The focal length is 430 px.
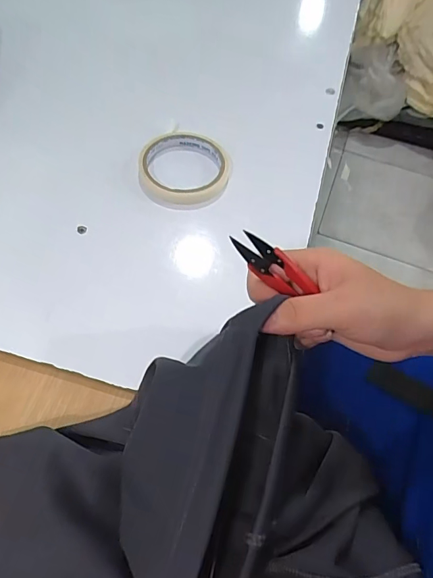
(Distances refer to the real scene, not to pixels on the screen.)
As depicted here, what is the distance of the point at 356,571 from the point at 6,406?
27.9cm

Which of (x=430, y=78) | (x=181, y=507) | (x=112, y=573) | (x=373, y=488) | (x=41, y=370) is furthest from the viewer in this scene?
(x=430, y=78)

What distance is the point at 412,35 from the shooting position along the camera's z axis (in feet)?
4.722

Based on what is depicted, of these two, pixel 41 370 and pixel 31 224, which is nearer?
pixel 41 370

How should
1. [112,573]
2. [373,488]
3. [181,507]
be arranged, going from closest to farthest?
1. [181,507]
2. [112,573]
3. [373,488]

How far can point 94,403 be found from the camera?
1.137 ft

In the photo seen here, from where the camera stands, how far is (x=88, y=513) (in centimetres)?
28.2

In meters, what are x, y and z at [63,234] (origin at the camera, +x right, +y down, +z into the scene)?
(-0.146, -0.052, 0.409)

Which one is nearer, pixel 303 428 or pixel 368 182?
pixel 303 428

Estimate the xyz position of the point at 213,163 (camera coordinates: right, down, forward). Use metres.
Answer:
(-0.003, -0.137, 0.468)

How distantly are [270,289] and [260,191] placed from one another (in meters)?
1.668

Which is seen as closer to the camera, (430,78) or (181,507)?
(181,507)

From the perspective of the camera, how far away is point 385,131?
157.4 cm

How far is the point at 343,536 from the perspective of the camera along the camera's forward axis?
0.287 meters

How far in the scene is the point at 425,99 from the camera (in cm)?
145.6

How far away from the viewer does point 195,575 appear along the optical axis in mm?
215

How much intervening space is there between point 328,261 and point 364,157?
1.432 m

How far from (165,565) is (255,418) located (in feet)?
0.303

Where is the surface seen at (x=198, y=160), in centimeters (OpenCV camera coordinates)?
(-2.0, -14.2, 47.4)

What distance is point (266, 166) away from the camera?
1.733 meters

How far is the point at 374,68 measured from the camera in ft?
4.750

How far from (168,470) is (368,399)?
0.237 metres

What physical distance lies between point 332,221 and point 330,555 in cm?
122.2
